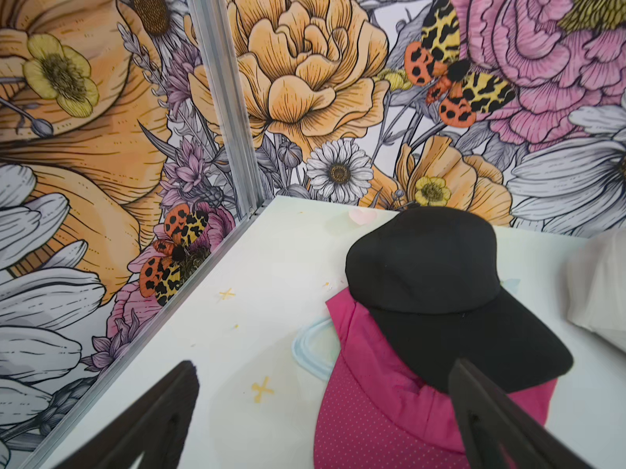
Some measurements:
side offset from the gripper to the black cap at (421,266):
Right by 11 centimetres
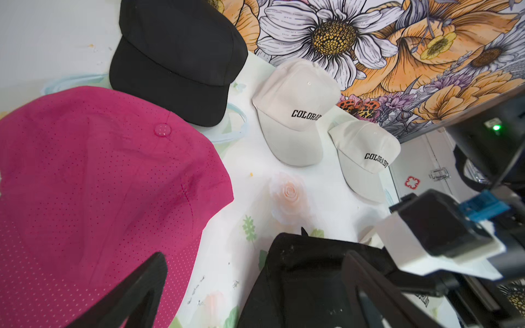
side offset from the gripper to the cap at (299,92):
Right by 8 centimetres
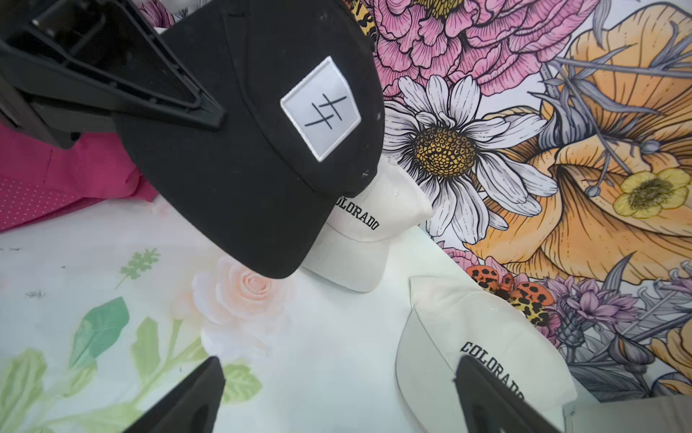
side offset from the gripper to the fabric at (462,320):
Right by 16 centimetres
